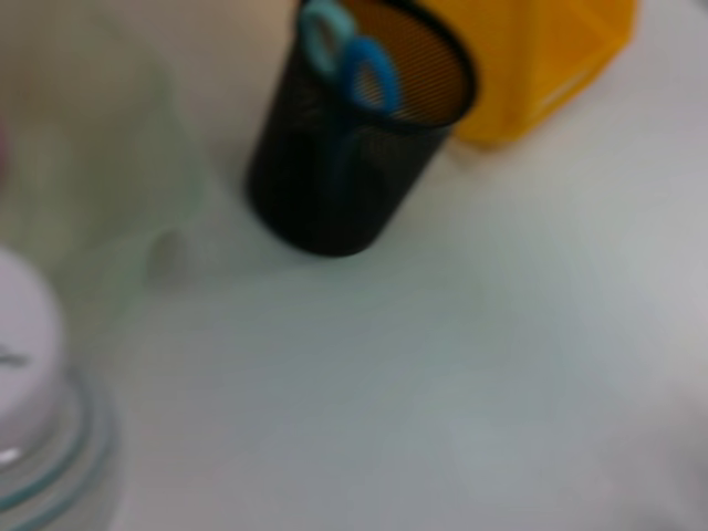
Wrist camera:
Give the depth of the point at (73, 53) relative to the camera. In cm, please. The depth is 32.7 centimetres.
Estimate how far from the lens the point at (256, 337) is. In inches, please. The camera is 12.2 inches from the point at (256, 337).
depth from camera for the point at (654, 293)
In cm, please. Maybe 42.8 centimetres.
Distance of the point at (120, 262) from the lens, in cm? The camera is 30.6 centimetres from the point at (120, 262).
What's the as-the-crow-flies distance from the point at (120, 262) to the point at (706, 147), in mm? About 466 millimetres.
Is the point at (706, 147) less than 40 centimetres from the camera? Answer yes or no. No
